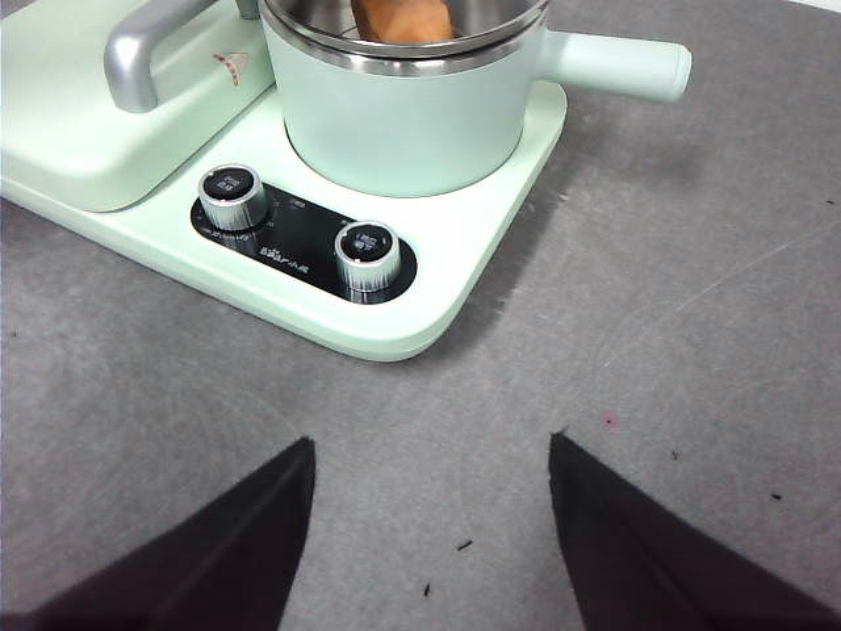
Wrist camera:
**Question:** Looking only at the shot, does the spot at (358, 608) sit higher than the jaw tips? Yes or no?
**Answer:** no

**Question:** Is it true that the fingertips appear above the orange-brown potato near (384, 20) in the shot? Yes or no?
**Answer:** no

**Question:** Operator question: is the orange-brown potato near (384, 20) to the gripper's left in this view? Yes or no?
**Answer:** yes

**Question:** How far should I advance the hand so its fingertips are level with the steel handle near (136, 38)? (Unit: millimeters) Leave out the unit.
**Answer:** 239

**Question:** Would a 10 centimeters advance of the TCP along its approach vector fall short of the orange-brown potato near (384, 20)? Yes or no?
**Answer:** yes

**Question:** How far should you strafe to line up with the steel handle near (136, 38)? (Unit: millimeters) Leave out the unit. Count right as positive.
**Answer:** -155

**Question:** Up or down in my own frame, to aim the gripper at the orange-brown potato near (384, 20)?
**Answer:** up

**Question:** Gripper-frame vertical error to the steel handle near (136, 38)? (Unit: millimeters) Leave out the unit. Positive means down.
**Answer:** -94

